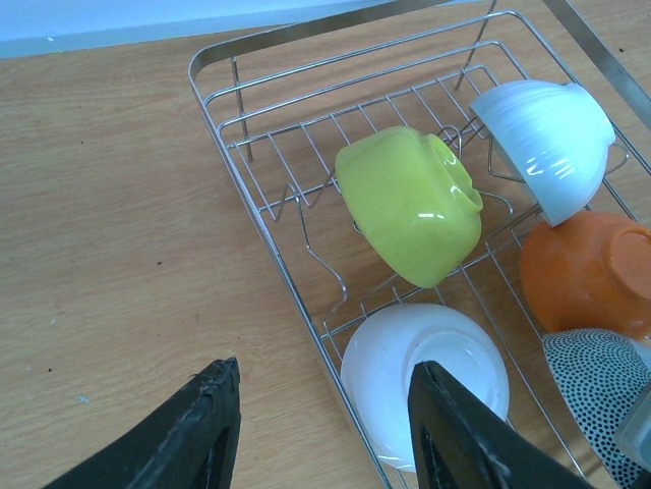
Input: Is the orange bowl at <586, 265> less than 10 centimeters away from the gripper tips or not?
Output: no
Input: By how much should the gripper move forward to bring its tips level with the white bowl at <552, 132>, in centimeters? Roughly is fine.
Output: 20 centimeters
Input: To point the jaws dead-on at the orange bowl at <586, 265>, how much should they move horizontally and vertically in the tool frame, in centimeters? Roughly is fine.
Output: right 19 centimeters, down 7 centimeters
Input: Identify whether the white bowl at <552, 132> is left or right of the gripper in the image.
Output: right
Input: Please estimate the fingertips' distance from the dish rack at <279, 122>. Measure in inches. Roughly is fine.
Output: 12 inches
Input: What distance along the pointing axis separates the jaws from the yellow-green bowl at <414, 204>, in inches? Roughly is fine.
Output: 6 inches
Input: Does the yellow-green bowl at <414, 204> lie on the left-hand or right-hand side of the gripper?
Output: right
